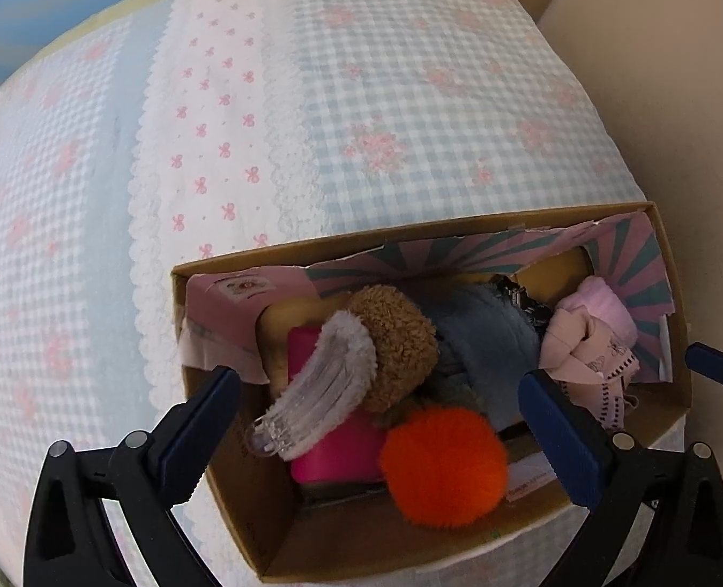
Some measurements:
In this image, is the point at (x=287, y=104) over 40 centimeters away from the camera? no
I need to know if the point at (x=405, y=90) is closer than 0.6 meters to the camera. yes
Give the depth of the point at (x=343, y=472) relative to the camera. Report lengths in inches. 7.0 inches
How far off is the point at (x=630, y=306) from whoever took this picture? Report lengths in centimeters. 20.0 centimeters
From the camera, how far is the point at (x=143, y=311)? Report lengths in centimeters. 22.4 centimeters
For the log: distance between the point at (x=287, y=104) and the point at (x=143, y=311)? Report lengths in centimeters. 22.5 centimeters
